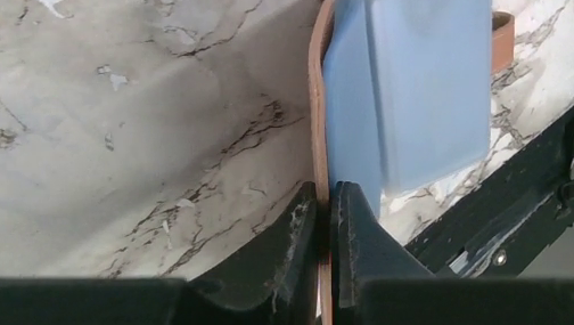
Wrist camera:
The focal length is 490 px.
Q: Guess how far the spot at pixel 6,25 is from the lens. Answer in cm.
A: Roughly 12.6 centimetres from the viewpoint.
Q: Checking: how far is the spot at pixel 529,119 from my camera right now? Answer in cm.
A: 29.1 centimetres.
Q: From where this photo was taken, how far away is the spot at pixel 186,197? Answer in cm.
A: Its depth is about 17.5 centimetres.
Q: How much further away from here is the spot at pixel 458,196 than the spot at pixel 488,63? Answer in cm.
A: I'd say 8.0 centimetres.
Q: Estimate the camera's range to the spot at pixel 126,309. Answer in cm.
A: The spot at pixel 126,309 sits about 3.5 centimetres away.
Q: Depth to the spot at pixel 374,98, please. Answer in cm.
A: Its depth is about 18.0 centimetres.
Q: What distance is there between the spot at pixel 488,63 and the spot at pixel 186,197? Answer in cm.
A: roughly 13.2 centimetres
